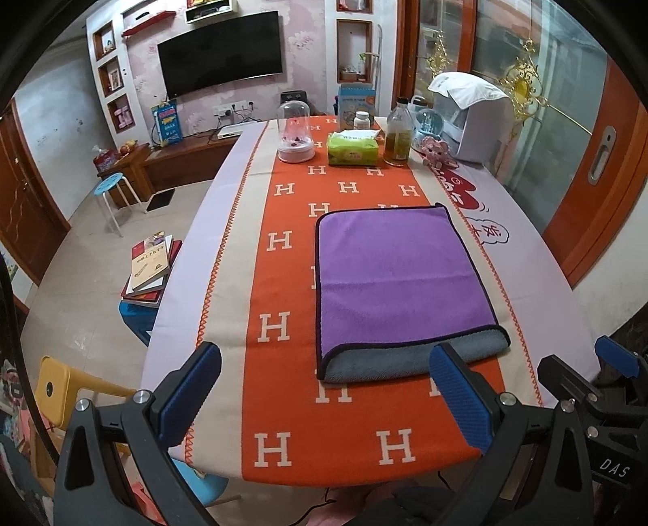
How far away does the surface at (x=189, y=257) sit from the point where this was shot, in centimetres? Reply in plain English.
The z-distance from the camera to the surface at (x=189, y=257) is 44.5 centimetres.
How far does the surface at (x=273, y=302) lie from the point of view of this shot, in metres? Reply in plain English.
In this image, the depth of the surface at (x=273, y=302) is roughly 0.384 metres.
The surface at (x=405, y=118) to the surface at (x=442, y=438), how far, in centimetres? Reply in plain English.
The surface at (x=405, y=118) and the surface at (x=442, y=438) sit about 68.7 centimetres from each other.
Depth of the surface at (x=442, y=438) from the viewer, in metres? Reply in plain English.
The surface at (x=442, y=438) has a depth from the camera of 0.246 metres.
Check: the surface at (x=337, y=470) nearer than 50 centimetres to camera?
yes
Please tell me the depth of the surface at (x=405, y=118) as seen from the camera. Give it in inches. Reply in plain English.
The surface at (x=405, y=118) has a depth from the camera of 21.0 inches.
